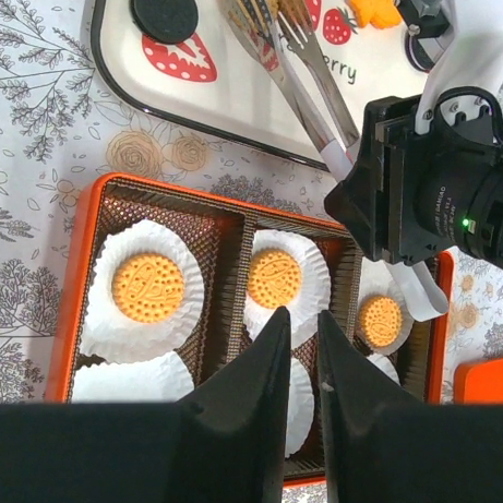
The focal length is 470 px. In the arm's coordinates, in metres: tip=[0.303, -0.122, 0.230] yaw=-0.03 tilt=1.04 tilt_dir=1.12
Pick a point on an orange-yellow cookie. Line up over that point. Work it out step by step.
Orange-yellow cookie: pixel (146, 287)
Where the gripper would land: (132, 291)
Offset right in the picture ≈ 0.010 m
Offset up in the picture ≈ 0.002 m
Picture right, in the arm's axes = (cos(yaw), sin(yaw)) = (cos(-0.03), sin(-0.03)) = (1.000, -0.030)
Picture up, in the arm's axes = (-sin(yaw), cos(yaw)) = (0.030, 1.000)
Move = offset right · picture right + offset up · picture up = 0.010 · (1.000, -0.030) + 0.002 · (0.030, 1.000) = (0.010, 0.002) m
Target = tip + move = (0.303, -0.122) + (0.010, 0.002) = (0.313, -0.120) m
Distance to move = √(0.010² + 0.002²) = 0.010 m
Already lined up (within 0.02 m)? 0.010 < 0.02, so yes
